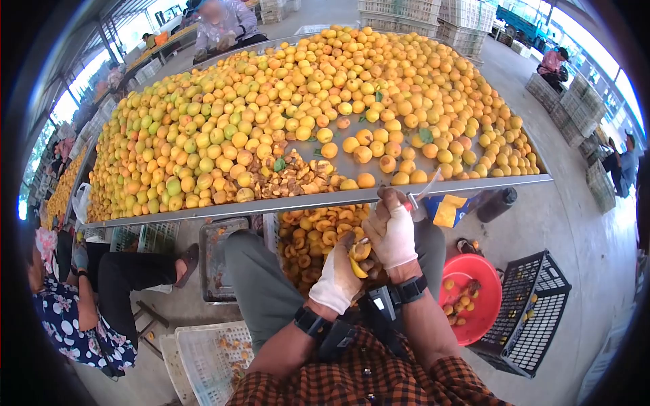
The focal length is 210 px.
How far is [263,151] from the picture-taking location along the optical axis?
0.521 m

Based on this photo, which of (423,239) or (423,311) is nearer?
(423,311)

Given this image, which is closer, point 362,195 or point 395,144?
point 362,195

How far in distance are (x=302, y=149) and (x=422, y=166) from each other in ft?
1.145

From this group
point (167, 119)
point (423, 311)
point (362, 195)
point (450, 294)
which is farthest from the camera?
point (450, 294)

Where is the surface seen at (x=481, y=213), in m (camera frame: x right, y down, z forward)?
(0.736, 0.055, 0.872)

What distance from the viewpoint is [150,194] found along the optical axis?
1.464 feet

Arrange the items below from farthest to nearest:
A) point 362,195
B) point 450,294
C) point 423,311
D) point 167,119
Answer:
point 450,294 > point 167,119 > point 362,195 > point 423,311

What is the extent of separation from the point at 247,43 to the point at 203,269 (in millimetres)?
1442

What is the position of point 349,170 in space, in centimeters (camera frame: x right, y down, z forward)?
(3.3, -8.5, 53.9)

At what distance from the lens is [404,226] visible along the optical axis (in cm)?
31.2

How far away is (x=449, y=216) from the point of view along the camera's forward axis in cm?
83.3

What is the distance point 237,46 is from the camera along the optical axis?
1.033 metres

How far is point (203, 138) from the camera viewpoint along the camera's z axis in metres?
0.479

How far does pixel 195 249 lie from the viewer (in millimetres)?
805

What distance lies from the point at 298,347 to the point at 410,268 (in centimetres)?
21.5

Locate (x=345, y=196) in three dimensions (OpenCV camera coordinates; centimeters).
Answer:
(1.8, -1.4, 43.7)

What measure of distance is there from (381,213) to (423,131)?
32.7 centimetres

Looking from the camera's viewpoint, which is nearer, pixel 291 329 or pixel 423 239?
pixel 291 329

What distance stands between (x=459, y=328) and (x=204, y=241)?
48.81 inches

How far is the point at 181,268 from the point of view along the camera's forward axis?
0.745 m

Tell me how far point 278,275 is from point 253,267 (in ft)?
0.237

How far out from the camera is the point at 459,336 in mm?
621
